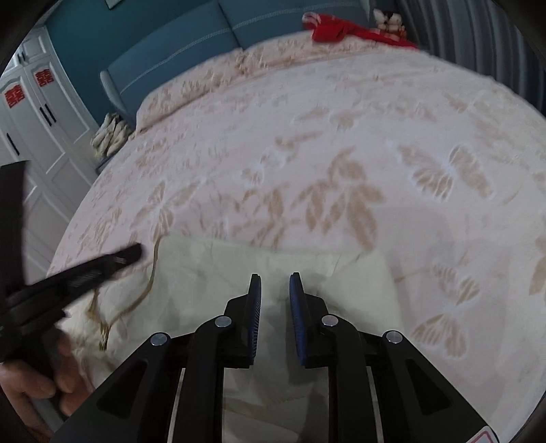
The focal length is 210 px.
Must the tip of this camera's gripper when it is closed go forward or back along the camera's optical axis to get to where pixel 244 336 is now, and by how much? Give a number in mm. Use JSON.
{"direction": "back", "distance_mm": 58}

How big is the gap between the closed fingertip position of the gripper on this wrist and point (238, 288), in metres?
0.039

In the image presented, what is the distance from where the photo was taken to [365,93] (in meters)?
0.335

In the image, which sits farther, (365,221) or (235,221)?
(235,221)

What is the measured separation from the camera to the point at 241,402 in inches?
4.09

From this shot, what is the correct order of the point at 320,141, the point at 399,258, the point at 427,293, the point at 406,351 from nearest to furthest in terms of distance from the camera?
the point at 406,351, the point at 427,293, the point at 399,258, the point at 320,141

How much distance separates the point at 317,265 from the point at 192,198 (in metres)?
0.204

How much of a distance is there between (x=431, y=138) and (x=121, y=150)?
127.8 centimetres

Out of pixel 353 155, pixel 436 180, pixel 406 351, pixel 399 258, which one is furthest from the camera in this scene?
pixel 353 155

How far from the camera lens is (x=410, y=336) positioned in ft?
0.329

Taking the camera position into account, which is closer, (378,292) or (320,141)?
(378,292)

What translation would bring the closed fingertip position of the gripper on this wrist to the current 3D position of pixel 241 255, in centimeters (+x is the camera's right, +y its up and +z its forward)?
(-2.8, 1.5, 4.3)

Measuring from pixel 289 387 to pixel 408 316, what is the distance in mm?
87

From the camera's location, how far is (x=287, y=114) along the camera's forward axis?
0.352 meters

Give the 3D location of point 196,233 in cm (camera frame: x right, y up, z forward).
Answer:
(-8.7, -0.5, 22.5)

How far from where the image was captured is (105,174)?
700mm

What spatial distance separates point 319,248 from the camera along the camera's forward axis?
0.164m

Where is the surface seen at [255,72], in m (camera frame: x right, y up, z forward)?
(-0.085, 0.727, 0.778)

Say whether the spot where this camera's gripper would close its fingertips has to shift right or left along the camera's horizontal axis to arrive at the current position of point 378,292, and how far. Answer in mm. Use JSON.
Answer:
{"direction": "right", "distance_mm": 63}

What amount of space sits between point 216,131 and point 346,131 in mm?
289

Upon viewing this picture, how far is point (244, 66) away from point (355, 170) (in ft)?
3.105

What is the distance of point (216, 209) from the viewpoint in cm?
23.9

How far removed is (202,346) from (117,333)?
0.179 m

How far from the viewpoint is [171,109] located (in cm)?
85.5

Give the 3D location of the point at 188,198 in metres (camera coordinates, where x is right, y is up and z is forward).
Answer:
(-0.121, 0.044, 0.280)

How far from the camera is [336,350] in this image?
0.200 ft
